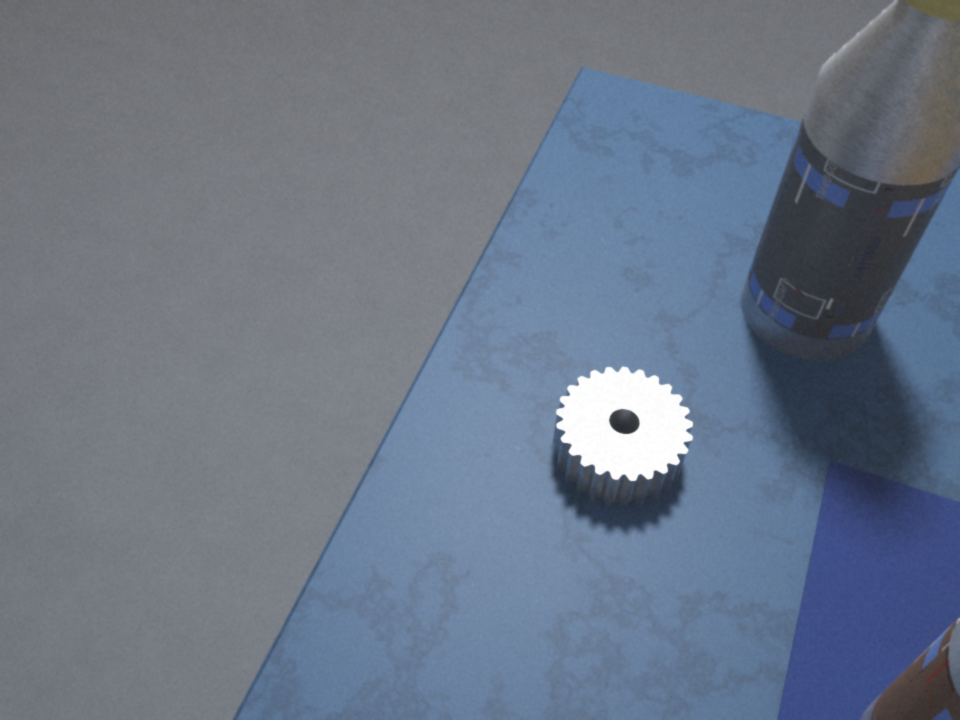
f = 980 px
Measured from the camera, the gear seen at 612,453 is 37.9 centimeters away.
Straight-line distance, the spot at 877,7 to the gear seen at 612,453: 214.6 centimeters.
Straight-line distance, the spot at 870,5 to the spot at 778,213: 206.5 centimeters.
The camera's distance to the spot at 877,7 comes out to 217.9 centimeters.
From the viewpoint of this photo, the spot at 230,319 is 159.2 centimeters away.
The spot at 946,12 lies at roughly 31.6 centimeters from the camera.
